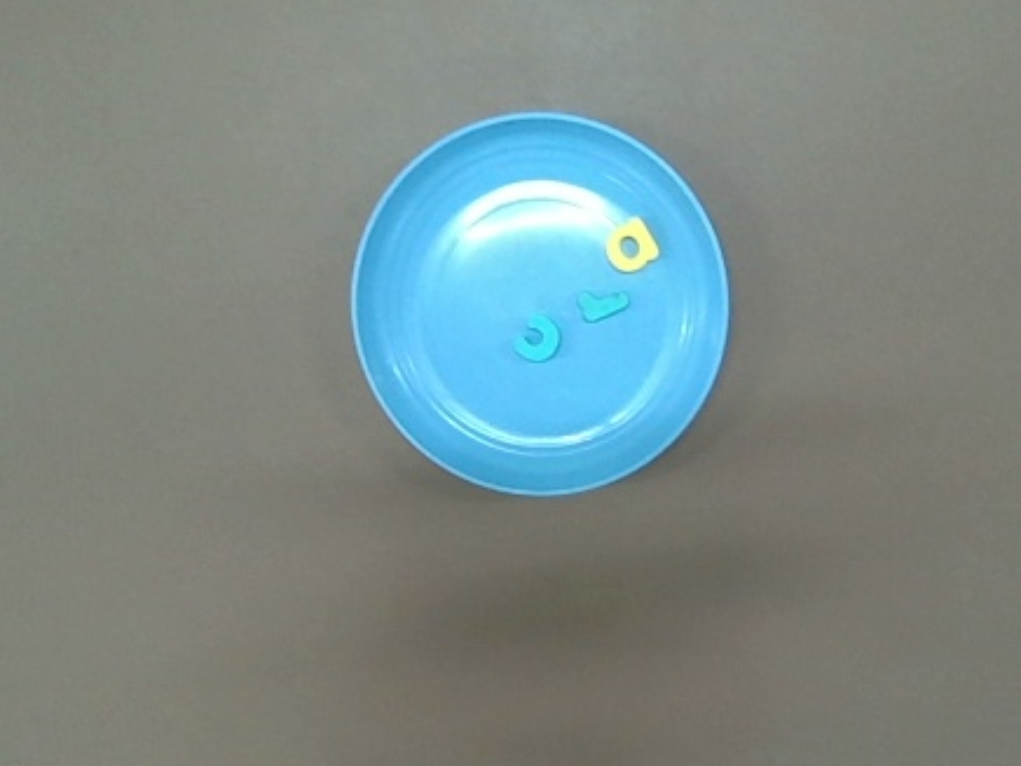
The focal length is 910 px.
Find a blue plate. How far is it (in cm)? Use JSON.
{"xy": [544, 359], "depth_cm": 49.5}
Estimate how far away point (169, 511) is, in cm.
53.1
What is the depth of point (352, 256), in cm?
49.0
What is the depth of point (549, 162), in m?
0.470
